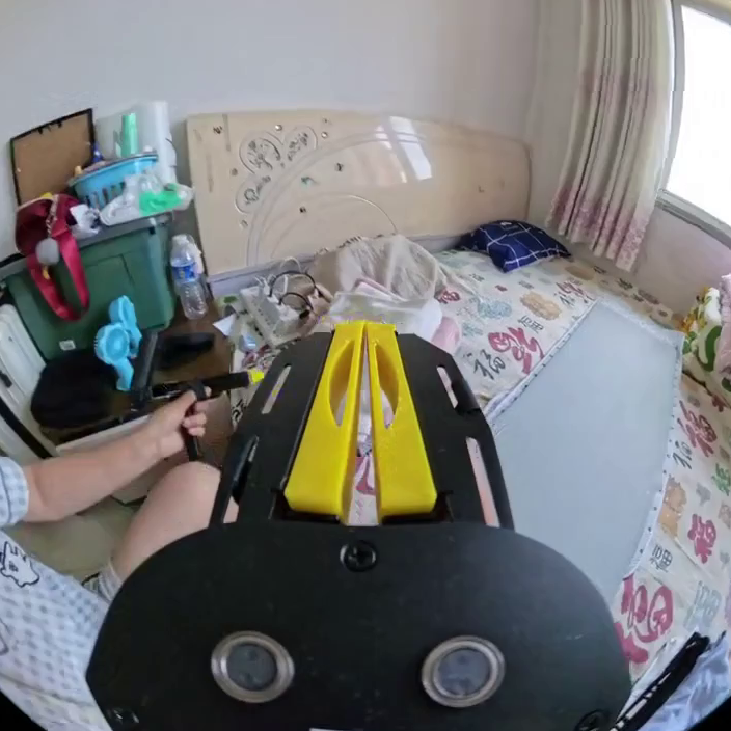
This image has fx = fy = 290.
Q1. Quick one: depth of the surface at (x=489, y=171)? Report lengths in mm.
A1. 2175 mm.

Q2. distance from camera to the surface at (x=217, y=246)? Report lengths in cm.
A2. 141.0 cm.

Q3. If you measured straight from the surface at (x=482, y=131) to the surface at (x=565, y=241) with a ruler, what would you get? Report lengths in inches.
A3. 54.9 in.

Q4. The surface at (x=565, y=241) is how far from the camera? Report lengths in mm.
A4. 2431 mm.

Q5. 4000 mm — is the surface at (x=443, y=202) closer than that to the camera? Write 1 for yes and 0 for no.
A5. 1

